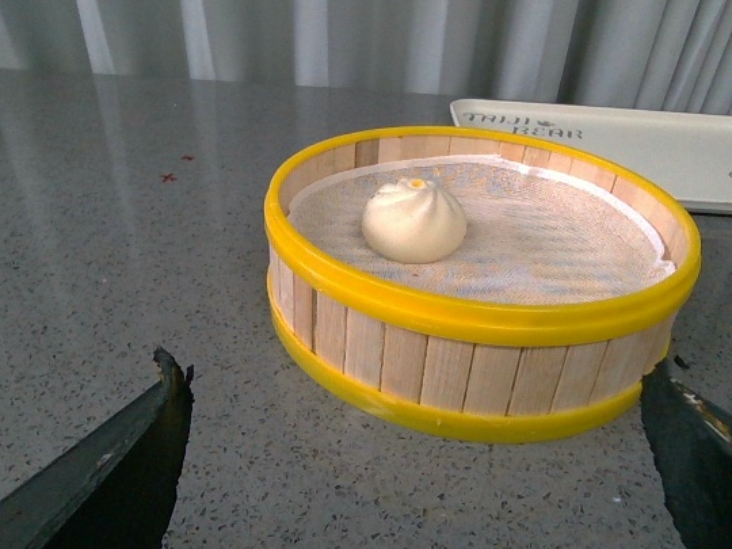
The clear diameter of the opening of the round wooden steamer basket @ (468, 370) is 0.211 metres.
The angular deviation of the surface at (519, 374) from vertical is 1°.
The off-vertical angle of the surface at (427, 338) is 7°.
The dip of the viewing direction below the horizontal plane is 32°.
